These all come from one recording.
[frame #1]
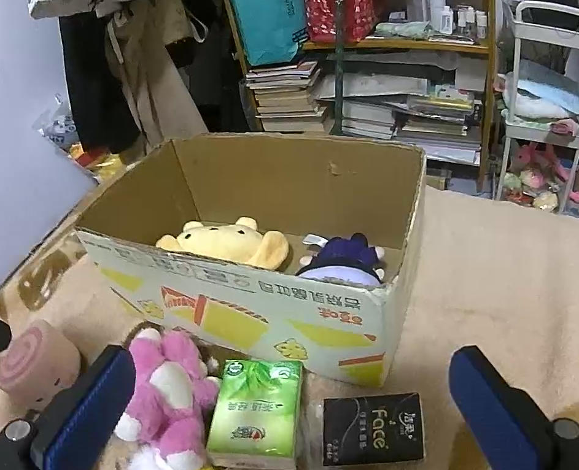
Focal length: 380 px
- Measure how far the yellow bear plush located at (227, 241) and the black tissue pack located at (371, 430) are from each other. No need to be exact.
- Roughly 19 centimetres.
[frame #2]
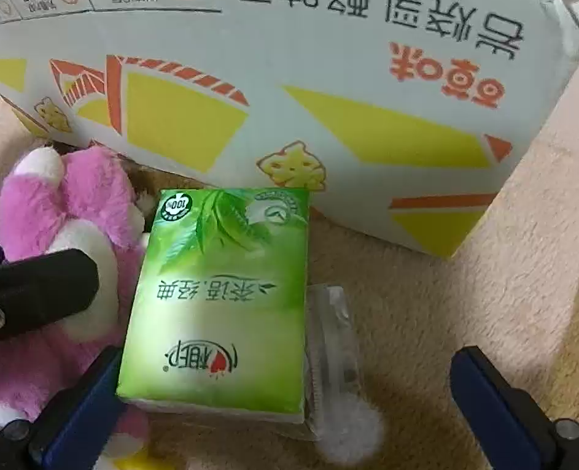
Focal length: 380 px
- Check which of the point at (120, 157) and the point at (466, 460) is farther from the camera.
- The point at (120, 157).
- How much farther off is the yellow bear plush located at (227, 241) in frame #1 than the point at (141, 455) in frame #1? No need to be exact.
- Roughly 12 centimetres.
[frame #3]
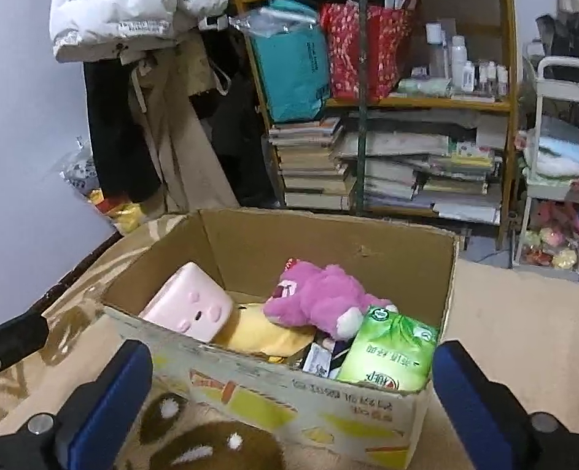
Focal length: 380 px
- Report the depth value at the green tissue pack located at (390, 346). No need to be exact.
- Roughly 22 centimetres.
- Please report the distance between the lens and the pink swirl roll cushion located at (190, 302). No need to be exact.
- Roughly 28 centimetres.
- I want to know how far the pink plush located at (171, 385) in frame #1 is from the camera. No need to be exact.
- Roughly 22 centimetres.
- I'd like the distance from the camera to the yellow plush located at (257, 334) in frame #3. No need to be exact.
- Roughly 31 centimetres.
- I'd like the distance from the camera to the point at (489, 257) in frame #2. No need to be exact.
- Roughly 14 centimetres.
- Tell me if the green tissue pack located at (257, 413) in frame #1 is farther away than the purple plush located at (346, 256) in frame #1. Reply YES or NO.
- NO.
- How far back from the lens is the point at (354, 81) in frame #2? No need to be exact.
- Roughly 8 centimetres.
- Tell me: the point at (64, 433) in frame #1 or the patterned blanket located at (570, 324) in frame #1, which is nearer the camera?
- The point at (64, 433) in frame #1.
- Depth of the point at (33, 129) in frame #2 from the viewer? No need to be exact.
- Roughly 18 centimetres.
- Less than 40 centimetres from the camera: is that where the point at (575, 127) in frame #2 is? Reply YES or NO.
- YES.
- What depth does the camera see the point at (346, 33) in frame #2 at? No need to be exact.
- Roughly 7 centimetres.
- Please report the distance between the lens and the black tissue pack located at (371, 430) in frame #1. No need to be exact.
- Roughly 21 centimetres.
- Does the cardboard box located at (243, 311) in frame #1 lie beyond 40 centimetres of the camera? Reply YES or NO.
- NO.
